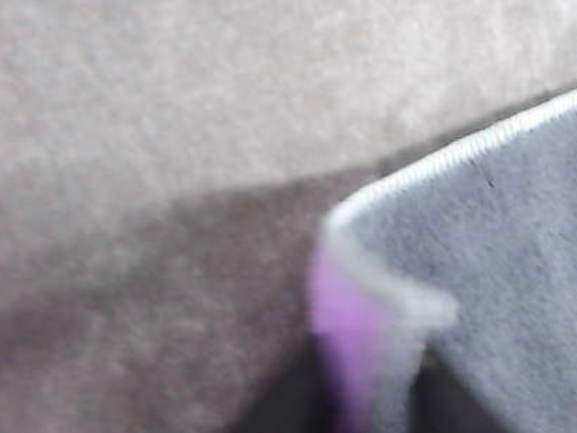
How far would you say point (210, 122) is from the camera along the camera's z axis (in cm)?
14.5

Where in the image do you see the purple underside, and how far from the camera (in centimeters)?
(347, 328), 12.3 centimeters

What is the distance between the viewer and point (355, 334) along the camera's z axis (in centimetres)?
11.8

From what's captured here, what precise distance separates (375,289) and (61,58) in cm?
8.0

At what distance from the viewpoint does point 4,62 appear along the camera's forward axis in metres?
0.129

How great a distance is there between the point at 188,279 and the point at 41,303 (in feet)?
0.090

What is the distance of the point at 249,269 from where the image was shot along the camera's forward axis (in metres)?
0.144

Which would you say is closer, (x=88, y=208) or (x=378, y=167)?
(x=88, y=208)

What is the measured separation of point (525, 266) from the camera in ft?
0.582

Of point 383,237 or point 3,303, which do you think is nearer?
point 3,303

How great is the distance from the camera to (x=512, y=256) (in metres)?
0.176

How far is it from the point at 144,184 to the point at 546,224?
0.115 m

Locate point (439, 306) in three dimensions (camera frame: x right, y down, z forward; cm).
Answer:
(3.8, 2.3, 16.2)

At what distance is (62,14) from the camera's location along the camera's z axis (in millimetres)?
135

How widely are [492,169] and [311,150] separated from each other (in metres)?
0.056

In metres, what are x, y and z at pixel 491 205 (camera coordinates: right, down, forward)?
(0.057, -0.003, 0.175)

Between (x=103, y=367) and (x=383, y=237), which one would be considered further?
(x=383, y=237)

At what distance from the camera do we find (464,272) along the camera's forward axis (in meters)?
0.167
